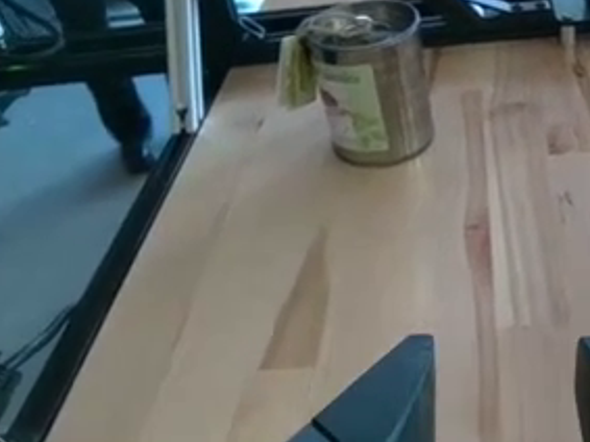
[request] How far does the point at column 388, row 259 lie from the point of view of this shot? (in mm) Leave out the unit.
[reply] 403
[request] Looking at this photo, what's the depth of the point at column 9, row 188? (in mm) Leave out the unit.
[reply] 2304
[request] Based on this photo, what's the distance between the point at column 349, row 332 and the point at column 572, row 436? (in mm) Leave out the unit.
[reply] 132
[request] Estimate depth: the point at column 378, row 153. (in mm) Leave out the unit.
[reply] 472
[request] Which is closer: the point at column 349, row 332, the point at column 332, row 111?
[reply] point at column 349, row 332
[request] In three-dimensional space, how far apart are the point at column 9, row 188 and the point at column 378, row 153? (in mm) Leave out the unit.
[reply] 2041
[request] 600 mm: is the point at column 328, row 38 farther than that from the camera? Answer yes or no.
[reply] No
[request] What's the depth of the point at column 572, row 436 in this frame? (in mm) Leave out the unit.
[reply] 281
